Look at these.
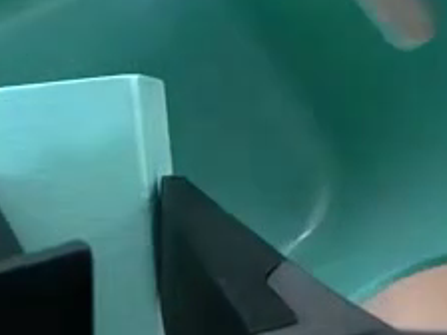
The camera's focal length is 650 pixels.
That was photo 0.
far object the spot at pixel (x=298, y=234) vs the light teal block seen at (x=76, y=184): the spot at pixel (x=298, y=234)
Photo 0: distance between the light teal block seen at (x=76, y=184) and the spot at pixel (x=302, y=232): 12.6 cm
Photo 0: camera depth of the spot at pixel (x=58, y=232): 10.1 cm
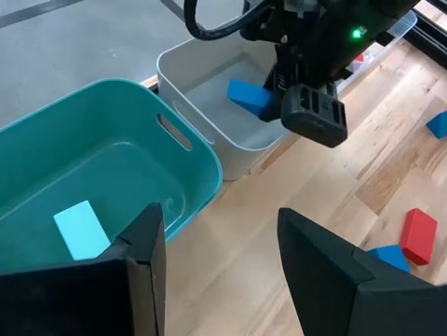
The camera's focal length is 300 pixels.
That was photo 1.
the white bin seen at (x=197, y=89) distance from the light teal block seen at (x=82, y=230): 21.8 cm
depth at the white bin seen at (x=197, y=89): 37.8 cm
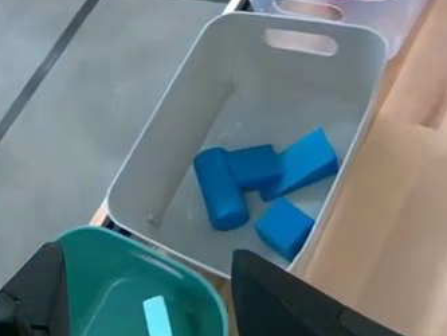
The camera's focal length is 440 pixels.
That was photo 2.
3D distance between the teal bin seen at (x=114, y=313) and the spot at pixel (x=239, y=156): 16.5 cm
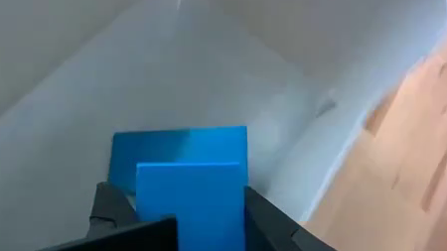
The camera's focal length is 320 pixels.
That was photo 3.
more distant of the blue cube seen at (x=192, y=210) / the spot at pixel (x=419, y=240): the spot at pixel (x=419, y=240)
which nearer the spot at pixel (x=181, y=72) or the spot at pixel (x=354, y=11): the spot at pixel (x=354, y=11)
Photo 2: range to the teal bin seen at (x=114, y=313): 34.3 cm
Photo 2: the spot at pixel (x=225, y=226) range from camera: 34.8 cm
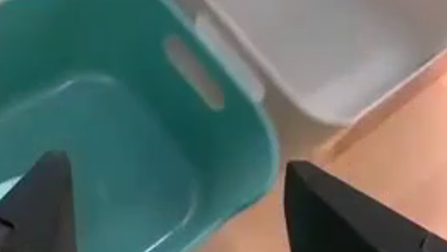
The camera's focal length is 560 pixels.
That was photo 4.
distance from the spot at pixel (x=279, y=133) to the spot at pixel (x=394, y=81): 14.7 cm
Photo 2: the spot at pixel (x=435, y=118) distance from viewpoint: 36.8 cm
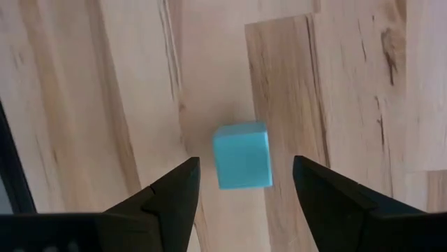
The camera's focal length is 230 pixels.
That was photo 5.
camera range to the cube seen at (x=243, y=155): 11.9 cm
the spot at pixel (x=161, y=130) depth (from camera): 15.2 cm
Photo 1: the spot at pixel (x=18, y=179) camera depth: 25.6 cm
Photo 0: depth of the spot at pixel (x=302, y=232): 21.6 cm
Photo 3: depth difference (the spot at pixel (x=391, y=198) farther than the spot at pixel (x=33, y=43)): 4.9 cm
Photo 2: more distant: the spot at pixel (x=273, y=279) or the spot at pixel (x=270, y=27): the spot at pixel (x=270, y=27)
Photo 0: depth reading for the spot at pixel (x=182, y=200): 9.6 cm
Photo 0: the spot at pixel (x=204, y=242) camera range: 8.4 cm
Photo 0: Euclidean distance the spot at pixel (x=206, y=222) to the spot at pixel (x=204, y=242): 0.6 cm
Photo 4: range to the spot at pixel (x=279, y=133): 29.9 cm
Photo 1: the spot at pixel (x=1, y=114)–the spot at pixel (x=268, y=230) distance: 134.4 cm
